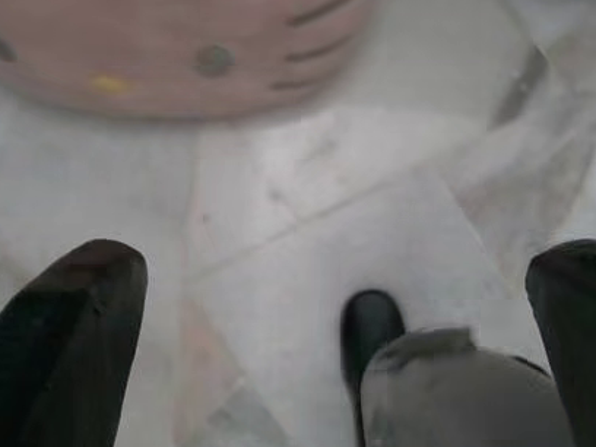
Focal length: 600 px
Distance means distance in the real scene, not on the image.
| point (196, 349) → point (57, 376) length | 59 centimeters |
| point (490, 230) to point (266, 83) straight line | 28 centimeters |
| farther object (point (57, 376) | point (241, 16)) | point (241, 16) |
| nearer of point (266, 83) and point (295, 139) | point (266, 83) |
